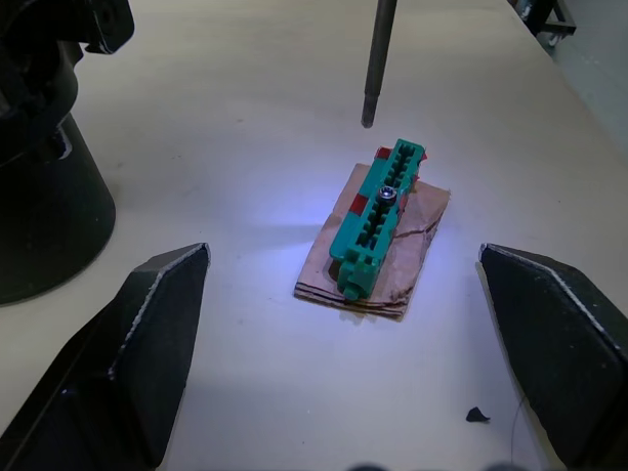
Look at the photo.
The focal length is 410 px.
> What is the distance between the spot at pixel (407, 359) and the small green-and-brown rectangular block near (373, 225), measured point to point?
about 0.033 meters
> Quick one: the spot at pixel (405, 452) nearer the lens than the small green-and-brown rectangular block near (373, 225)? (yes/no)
yes
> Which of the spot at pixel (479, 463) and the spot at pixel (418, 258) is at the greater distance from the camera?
the spot at pixel (418, 258)
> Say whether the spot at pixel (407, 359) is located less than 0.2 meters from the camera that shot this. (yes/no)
yes
